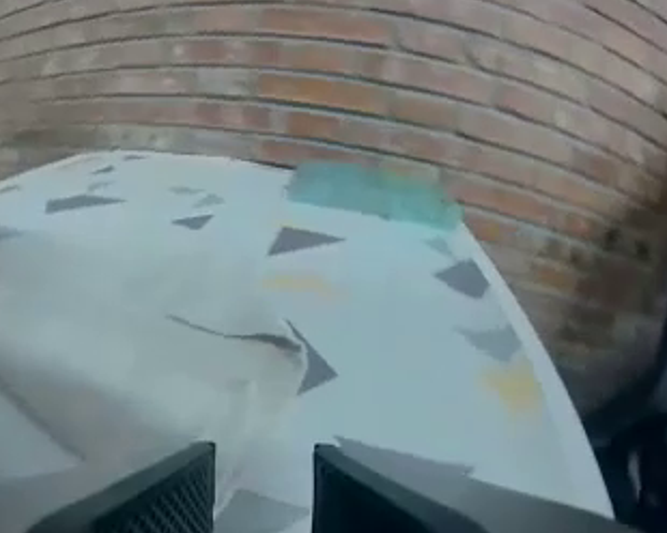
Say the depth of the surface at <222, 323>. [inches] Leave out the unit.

8.4

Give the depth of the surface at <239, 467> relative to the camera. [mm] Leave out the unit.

130

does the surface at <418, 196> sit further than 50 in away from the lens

No.

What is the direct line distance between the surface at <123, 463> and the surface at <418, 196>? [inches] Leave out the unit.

18.5

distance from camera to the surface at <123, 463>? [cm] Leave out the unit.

11.6

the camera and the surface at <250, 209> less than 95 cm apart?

Yes.

